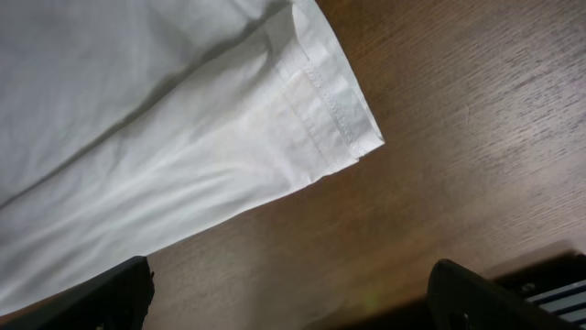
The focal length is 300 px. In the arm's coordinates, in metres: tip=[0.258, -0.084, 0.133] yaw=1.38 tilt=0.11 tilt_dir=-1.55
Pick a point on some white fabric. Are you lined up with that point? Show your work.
White fabric: pixel (261, 124)
Going straight down, the gripper lands at: (311, 127)
Gap right in the image ≈ -0.039 m
Gap up in the image ≈ 0.002 m
Image right, in the arm's axes = (cos(yaw), sin(yaw)) = (cos(1.38), sin(1.38)) = (0.190, 0.982)
Image up, in the arm's axes = (-sin(yaw), cos(yaw)) = (-0.982, 0.190)
Move = gap right × image right + gap up × image up = -0.039 × (0.190, 0.982) + 0.002 × (-0.982, 0.190) = (-0.009, -0.038) m
Goal = tip + move = (0.258, -0.084) + (-0.009, -0.038) = (0.249, -0.122) m
Length of the move = √((-0.009)² + (-0.038)²) = 0.039 m
Lined up (within 0.02 m)? 0.039 ≥ 0.02, so no
